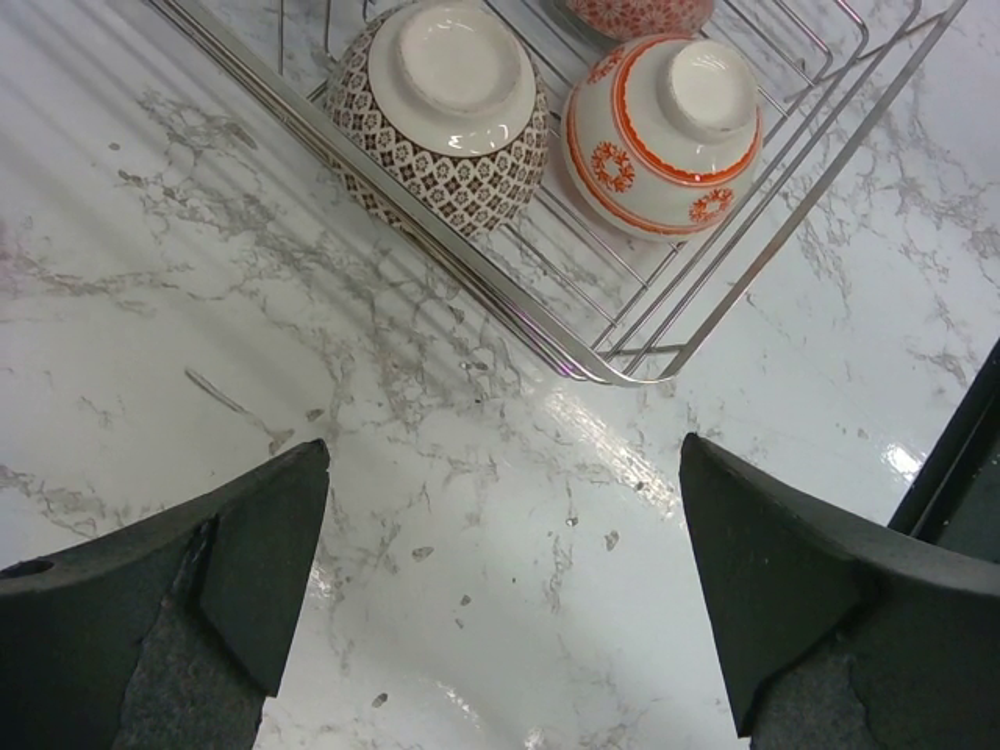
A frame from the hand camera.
> For a robot that picked up the rack at <613, 308>, which way would it carry it to reach the brown patterned bowl at <435, 89>, left or right in the frame?
left
> Would the reddish patterned bowl at <661, 124> be too wide to fit between fingers spread 9.9 inches apart?
no
> Which direction on screen, down or up, brings the rack at <613, 308> to the reddish patterned bowl at <661, 124>?
up
> If the robot picked up the reddish patterned bowl at <661, 124>, would it need to carry it left or right to reach the brown patterned bowl at <435, 89>?
left
> On screen, must the rack at <613, 308> move down or up to reach the brown patterned bowl at <435, 89>?
up
